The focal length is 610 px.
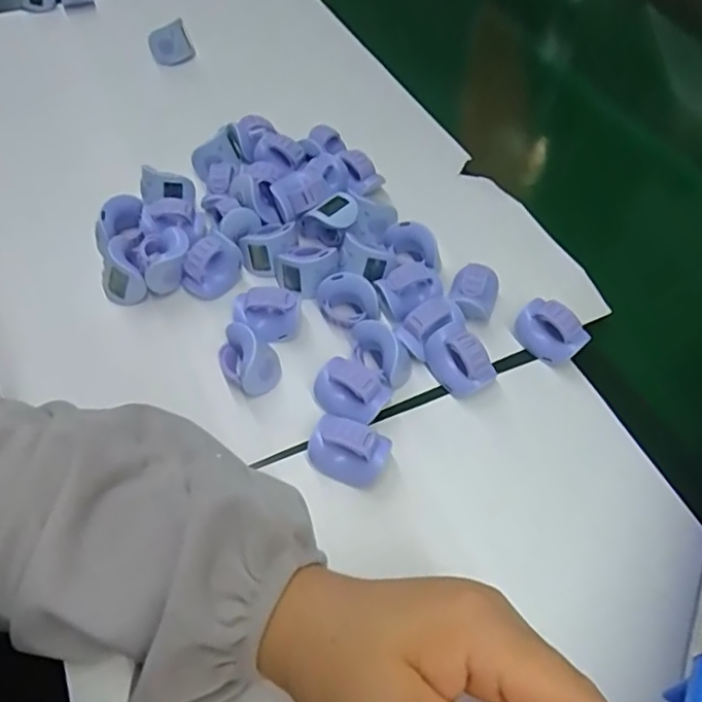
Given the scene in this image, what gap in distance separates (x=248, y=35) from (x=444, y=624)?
755 millimetres

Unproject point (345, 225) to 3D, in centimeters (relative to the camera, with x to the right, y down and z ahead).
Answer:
(-0.4, -8.3, 40.5)

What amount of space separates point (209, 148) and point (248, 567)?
32.4 centimetres

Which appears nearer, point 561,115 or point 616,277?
point 561,115

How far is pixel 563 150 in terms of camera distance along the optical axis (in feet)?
5.909

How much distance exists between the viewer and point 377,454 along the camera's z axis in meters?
0.316

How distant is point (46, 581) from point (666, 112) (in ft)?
5.935

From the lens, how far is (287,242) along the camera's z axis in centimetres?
39.6

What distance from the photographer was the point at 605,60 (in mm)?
1551

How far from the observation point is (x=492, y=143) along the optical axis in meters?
1.883

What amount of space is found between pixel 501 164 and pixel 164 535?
1.853m

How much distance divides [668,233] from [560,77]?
558 mm

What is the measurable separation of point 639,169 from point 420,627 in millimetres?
1859

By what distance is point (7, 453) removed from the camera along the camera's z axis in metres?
0.253

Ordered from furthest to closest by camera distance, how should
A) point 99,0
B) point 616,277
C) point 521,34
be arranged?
point 616,277, point 521,34, point 99,0

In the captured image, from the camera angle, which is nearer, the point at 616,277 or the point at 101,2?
the point at 101,2

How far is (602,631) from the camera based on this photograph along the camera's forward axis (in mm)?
366

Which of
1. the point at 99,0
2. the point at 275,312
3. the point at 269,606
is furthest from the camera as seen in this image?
the point at 99,0

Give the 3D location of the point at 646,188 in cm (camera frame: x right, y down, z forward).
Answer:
(86.0, -47.1, 178.0)

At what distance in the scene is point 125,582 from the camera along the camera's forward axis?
0.226 m

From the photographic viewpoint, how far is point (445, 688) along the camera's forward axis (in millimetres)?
192

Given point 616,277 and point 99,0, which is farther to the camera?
point 616,277

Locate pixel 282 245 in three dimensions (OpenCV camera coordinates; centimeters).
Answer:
(-4.4, -6.8, 39.6)
